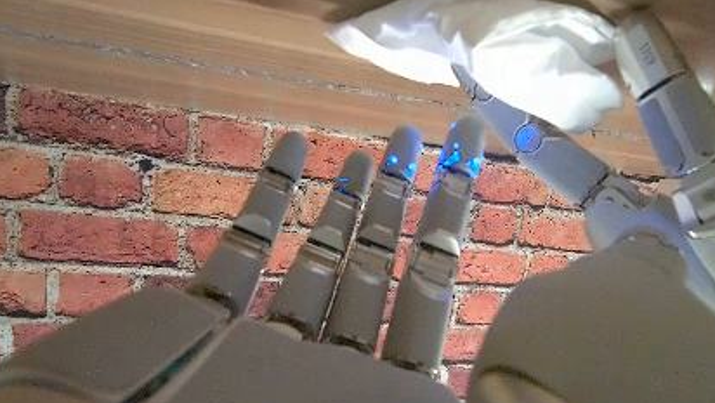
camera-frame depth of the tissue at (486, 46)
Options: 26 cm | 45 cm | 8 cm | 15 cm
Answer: 15 cm
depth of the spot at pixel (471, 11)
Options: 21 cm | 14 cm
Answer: 14 cm
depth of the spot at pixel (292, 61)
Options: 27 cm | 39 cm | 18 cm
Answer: 27 cm
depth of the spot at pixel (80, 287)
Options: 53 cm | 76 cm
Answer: 53 cm
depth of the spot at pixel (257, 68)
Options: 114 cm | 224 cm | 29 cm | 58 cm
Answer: 29 cm
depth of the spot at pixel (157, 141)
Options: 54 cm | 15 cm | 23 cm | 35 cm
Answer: 54 cm
